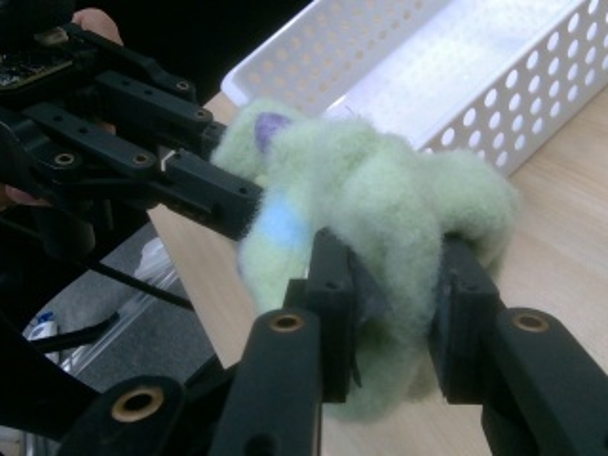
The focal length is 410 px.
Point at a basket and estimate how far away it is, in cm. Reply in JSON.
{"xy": [468, 73], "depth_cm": 33.1}
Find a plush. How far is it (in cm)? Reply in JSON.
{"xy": [346, 179], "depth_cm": 9.0}
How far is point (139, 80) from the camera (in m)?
0.181
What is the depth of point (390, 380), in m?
0.088
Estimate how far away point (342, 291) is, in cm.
7.2
